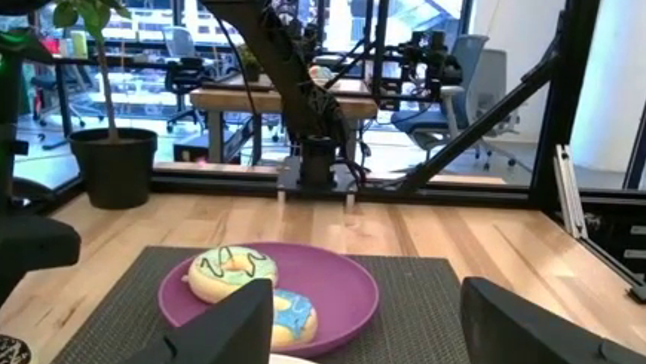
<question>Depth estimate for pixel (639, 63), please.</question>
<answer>325.5 centimetres</answer>
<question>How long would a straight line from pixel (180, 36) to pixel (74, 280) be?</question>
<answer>355.1 centimetres</answer>
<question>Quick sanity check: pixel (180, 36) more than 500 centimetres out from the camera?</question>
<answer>No</answer>
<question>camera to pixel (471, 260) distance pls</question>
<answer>57.4 centimetres</answer>
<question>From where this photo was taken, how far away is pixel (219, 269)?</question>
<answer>44.4 centimetres</answer>
